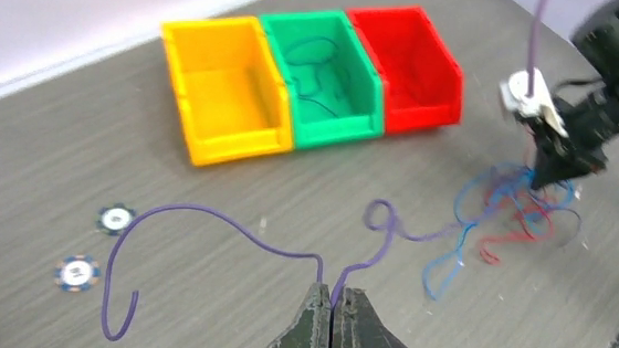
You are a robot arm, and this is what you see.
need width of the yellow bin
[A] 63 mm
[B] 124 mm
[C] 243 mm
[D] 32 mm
B
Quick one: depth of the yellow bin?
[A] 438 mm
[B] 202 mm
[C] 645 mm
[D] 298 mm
C
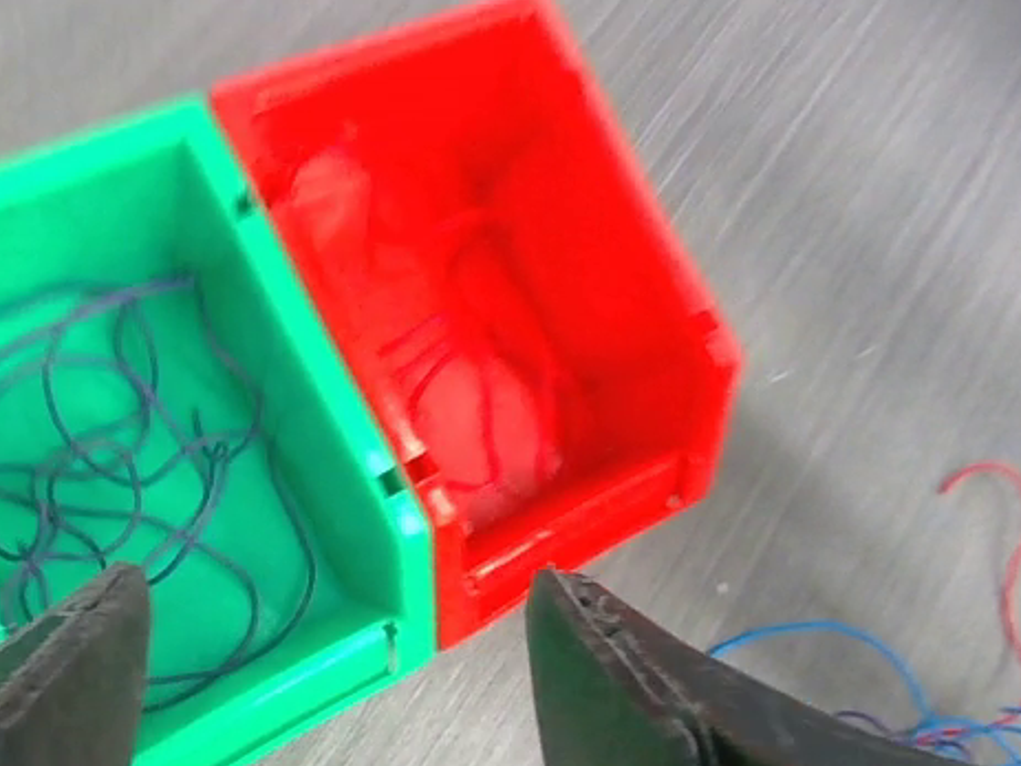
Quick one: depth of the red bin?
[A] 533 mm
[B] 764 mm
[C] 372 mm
C
